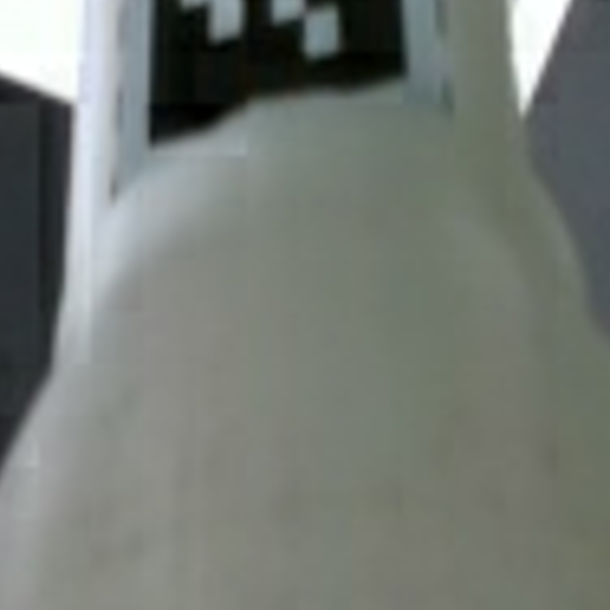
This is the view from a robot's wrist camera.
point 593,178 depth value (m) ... 0.237
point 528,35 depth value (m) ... 0.179
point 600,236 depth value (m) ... 0.244
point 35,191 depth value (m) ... 0.230
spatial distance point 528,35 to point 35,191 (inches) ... 4.5
